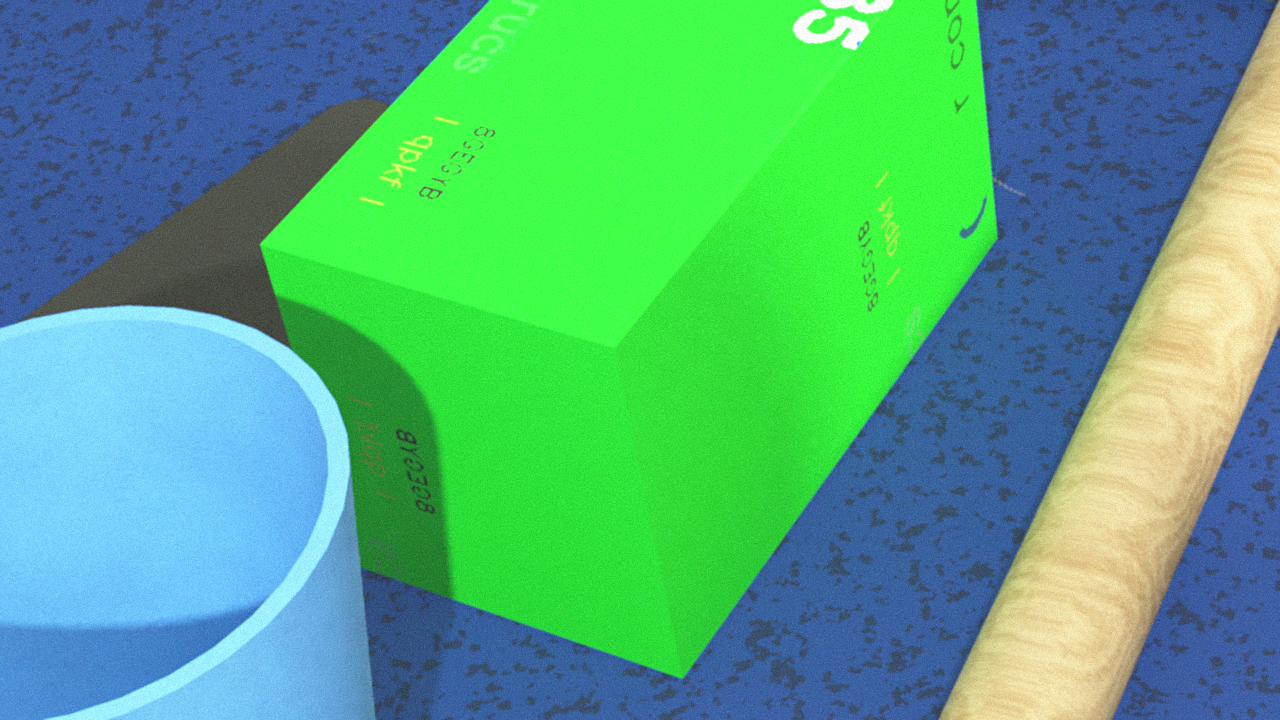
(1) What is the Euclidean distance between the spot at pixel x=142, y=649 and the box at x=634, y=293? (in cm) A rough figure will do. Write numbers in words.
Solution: Ten centimetres
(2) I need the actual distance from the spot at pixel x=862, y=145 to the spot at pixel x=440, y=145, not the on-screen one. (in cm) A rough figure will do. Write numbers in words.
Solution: Seven centimetres
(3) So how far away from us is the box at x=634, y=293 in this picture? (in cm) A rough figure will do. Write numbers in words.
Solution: Forty-eight centimetres
